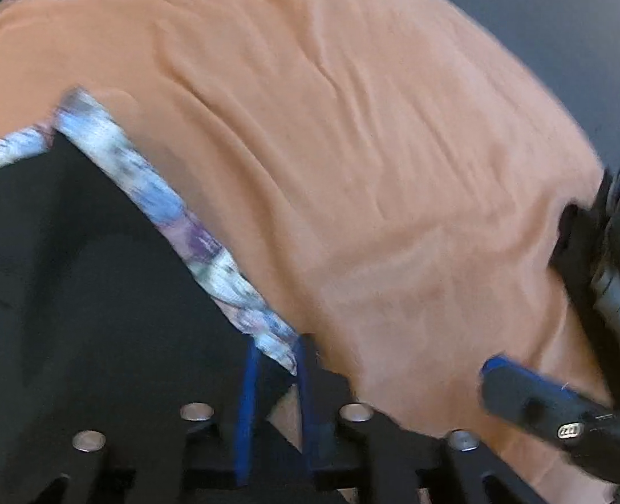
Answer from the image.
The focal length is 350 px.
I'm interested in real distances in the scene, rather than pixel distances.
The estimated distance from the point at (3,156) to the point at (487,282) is 12.3 inches.
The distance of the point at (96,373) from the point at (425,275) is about 6.6 inches.
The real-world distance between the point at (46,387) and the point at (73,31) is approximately 9.6 inches.
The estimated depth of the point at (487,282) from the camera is 7.6 inches.
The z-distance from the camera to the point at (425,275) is 7.2 inches.
